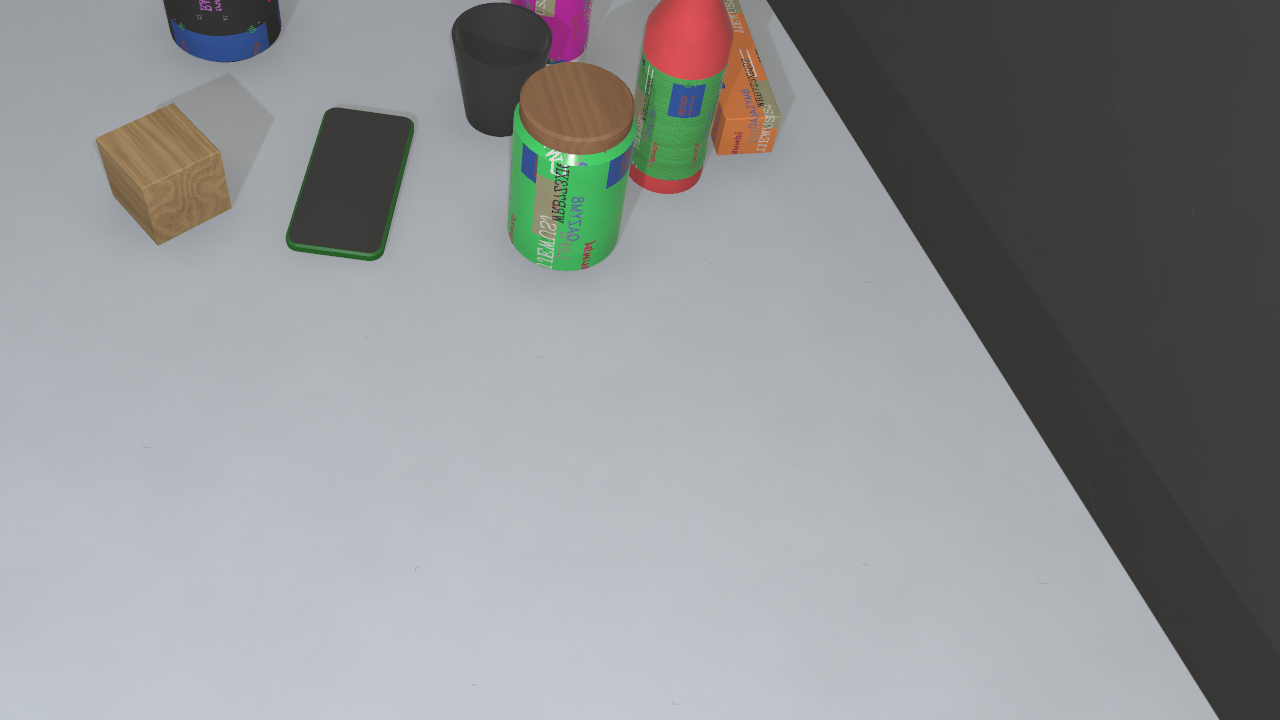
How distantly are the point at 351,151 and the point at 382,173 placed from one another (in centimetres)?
3.2

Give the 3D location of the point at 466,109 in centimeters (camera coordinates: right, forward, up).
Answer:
(-13.3, 96.2, 19.2)

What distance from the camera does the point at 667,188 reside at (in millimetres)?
951

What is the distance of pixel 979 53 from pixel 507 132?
470mm

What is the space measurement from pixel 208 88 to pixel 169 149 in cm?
13.6

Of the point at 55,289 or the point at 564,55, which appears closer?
the point at 55,289

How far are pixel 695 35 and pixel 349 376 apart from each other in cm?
32.3

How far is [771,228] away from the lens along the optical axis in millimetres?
949

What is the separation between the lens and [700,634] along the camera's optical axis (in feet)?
2.459

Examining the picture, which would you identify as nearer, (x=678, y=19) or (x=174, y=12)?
(x=678, y=19)

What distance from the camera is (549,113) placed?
80.3cm

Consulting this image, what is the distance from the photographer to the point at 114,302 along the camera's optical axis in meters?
0.835

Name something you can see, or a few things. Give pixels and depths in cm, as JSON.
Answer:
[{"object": "phone", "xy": [351, 185], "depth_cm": 91.0}, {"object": "cup", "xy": [501, 47], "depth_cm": 96.6}]

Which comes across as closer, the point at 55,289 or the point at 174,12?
the point at 55,289

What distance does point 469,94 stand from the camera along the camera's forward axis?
3.077 feet

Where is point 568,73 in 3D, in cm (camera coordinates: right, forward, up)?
(-4.7, 82.7, 18.9)

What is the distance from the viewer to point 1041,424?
1.196 m

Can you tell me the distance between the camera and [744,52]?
1003mm
